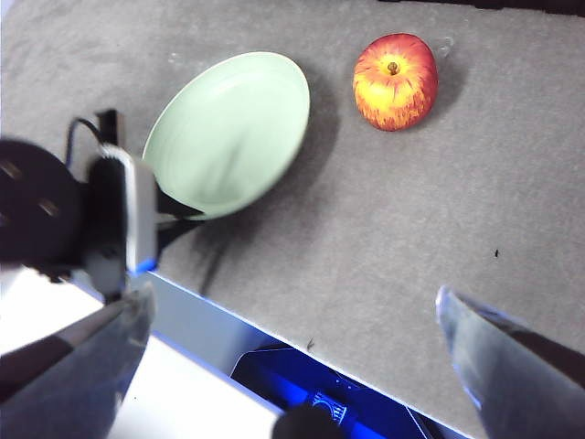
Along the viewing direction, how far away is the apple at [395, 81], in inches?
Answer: 12.6 in.
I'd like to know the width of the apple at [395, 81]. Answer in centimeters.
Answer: 6.6 cm.
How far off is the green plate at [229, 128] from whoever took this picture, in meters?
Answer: 0.452 m.
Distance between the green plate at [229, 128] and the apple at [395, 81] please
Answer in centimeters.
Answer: 20.0 cm.
